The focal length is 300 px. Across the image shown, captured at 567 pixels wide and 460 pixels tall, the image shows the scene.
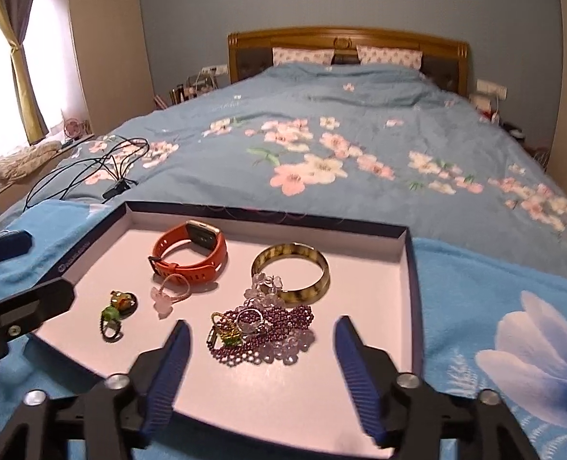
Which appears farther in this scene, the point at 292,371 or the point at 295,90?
the point at 295,90

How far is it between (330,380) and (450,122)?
120.7 cm

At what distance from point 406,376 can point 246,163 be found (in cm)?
50.4

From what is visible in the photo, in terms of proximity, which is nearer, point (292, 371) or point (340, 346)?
point (340, 346)

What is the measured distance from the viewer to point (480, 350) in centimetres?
16.3

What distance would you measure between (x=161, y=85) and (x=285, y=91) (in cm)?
188.7

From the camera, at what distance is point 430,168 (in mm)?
666

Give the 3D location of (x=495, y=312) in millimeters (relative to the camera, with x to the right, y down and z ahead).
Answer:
(173, 62, 187)

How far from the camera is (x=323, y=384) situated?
159 mm

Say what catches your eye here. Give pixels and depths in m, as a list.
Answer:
- purple beads (273, 332): 0.180 m

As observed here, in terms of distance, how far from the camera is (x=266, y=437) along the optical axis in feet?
0.433

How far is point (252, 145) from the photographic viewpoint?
59.8cm

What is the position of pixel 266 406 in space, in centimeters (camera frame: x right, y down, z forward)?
(-0.9, 10.1, 14.8)

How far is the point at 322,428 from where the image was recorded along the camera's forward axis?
0.445 feet

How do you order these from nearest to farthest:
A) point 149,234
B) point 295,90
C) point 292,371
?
point 292,371 → point 149,234 → point 295,90

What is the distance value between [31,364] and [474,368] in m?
0.334

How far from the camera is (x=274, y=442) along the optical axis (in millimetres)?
105

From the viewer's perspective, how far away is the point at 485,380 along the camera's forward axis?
144 millimetres
